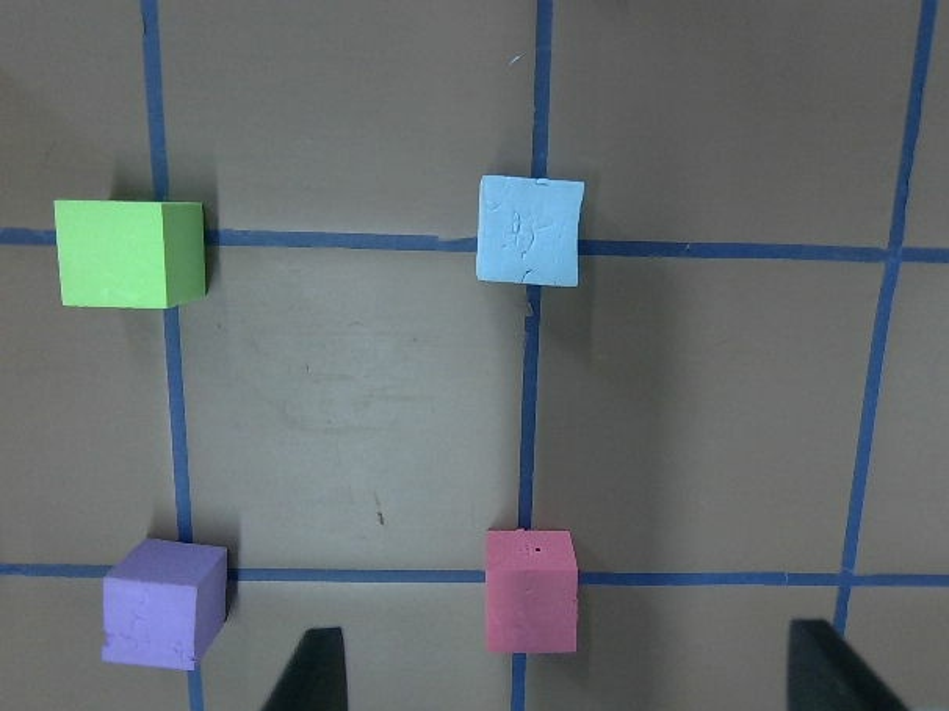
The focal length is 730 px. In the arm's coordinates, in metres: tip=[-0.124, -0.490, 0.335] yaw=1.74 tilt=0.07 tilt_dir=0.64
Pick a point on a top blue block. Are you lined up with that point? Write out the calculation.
Top blue block: at (526, 227)
Going straight down, the gripper lands at: (510, 376)
Error right in the image ≈ 0.009 m
Error up in the image ≈ 0.097 m
Image right, in the arm's axes = (cos(yaw), sin(yaw)) = (cos(1.74), sin(1.74)) = (-0.168, 0.986)
Image up, in the arm's axes = (-sin(yaw), cos(yaw)) = (-0.986, -0.168)
Move = error right * image right + error up * image up = 0.009 * (-0.168, 0.986) + 0.097 * (-0.986, -0.168) = (-0.097, -0.007) m
Target = tip + move = (-0.124, -0.490) + (-0.097, -0.007) = (-0.221, -0.497) m
Length of the move = sqrt((-0.097)^2 + (-0.007)^2) = 0.097 m
Lined up (within 0.02 m)? 0.097 >= 0.02, so no
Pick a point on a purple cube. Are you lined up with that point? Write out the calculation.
Purple cube: at (165, 594)
Going straight down, the gripper lands at: (510, 376)
Error right in the image ≈ -0.223 m
Error up in the image ≈ -0.123 m
Image right, in the arm's axes = (cos(yaw), sin(yaw)) = (cos(1.74), sin(1.74)) = (-0.168, 0.986)
Image up, in the arm's axes = (-sin(yaw), cos(yaw)) = (-0.986, -0.168)
Move = error right * image right + error up * image up = -0.223 * (-0.168, 0.986) + (-0.123) * (-0.986, -0.168) = (0.159, -0.199) m
Target = tip + move = (-0.124, -0.490) + (0.159, -0.199) = (0.035, -0.689) m
Length of the move = sqrt(0.159^2 + (-0.199)^2) = 0.255 m
Lined up (within 0.02 m)? 0.255 >= 0.02, so no
